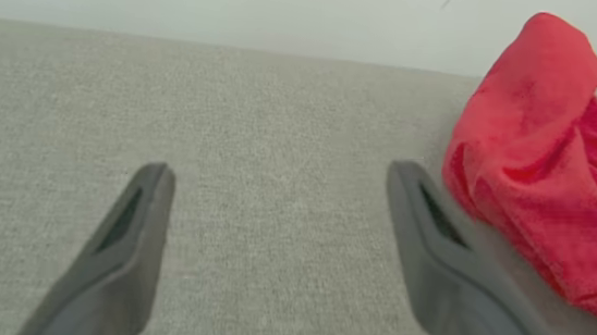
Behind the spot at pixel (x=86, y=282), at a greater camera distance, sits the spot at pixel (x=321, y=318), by 13 cm.
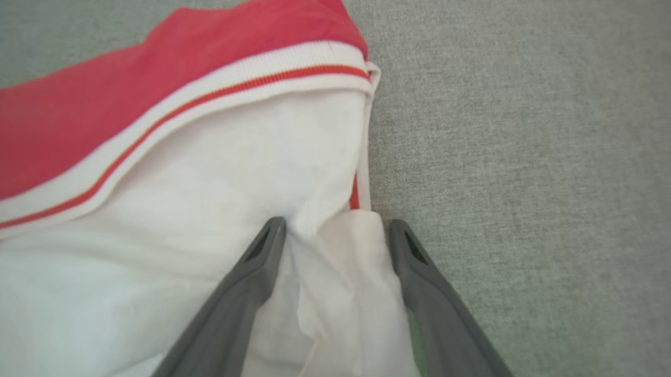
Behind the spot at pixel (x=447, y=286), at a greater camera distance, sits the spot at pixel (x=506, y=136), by 3 cm.
